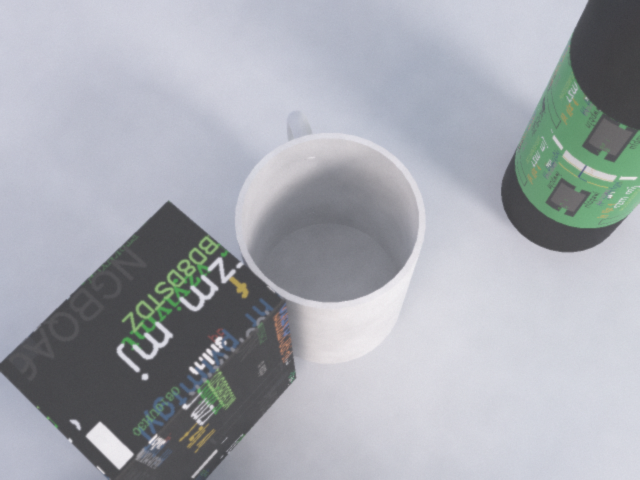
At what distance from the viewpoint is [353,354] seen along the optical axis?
1.498 ft

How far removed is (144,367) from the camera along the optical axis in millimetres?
309

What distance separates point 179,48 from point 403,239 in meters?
0.220

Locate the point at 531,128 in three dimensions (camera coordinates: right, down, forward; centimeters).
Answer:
(11.4, -6.0, 43.3)

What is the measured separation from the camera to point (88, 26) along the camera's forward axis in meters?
0.552

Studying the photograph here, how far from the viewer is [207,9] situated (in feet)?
1.827

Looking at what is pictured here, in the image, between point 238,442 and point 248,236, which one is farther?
point 238,442

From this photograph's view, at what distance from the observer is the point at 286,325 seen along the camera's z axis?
13.84 inches

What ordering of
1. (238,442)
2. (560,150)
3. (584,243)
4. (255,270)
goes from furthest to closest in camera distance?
(584,243) > (238,442) > (560,150) > (255,270)

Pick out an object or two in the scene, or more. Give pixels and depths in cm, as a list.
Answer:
- mug [332,238]: 49.1 cm

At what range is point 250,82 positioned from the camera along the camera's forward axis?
536 millimetres

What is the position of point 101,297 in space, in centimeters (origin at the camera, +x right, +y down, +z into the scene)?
(-8.6, 2.3, 31.9)

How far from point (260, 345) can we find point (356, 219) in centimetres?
16.1

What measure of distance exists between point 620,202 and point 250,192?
0.636 feet

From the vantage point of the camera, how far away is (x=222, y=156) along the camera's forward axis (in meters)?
0.516

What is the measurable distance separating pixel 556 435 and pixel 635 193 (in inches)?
5.60

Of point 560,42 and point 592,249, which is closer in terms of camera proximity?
point 592,249

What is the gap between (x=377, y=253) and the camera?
1.601 ft
